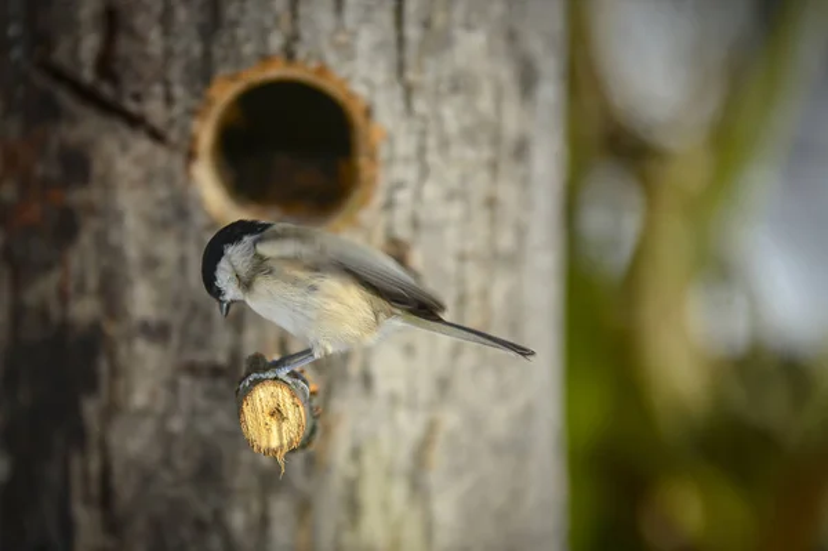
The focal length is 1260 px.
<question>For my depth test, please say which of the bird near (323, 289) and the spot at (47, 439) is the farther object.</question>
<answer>spot at (47, 439)</answer>
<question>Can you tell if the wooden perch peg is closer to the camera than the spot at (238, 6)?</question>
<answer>yep</answer>
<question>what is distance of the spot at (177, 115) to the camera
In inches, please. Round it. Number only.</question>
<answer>19</answer>
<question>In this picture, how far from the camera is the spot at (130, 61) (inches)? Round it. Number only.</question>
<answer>19</answer>
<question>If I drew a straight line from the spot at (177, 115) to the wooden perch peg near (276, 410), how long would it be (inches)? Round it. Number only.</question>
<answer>5</answer>
